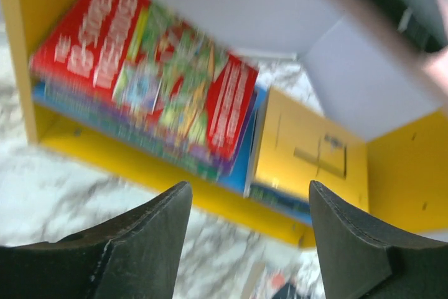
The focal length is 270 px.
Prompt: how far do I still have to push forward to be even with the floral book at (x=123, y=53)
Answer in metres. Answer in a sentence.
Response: Measured along the approach axis, the fingertips are short of the floral book at (x=123, y=53) by 0.164 meters.

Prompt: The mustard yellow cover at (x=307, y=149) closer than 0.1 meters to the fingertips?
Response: No

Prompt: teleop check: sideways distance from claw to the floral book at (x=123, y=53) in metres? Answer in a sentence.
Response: The left/right displacement of the floral book at (x=123, y=53) relative to the tool tip is 0.129 meters left.

